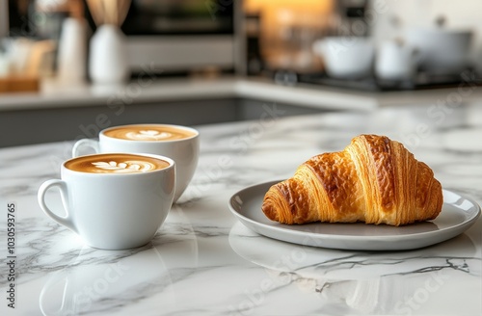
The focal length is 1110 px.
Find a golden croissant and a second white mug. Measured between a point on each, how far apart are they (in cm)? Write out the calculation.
Golden croissant: pixel (358, 187), depth ≈ 96.1 cm
Second white mug: pixel (152, 144), depth ≈ 103.6 cm
Gap across the image ≈ 18.7 cm
Depth gap = 103.6 - 96.1 = 7.5 cm
Total distance = √(gap across the image² + depth gap²) = √(18.7² + 7.5²) = 20.1 cm
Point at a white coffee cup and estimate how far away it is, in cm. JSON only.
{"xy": [114, 197], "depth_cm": 91.6}
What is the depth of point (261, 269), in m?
0.901
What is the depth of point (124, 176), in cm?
91.2
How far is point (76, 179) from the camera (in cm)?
91.8
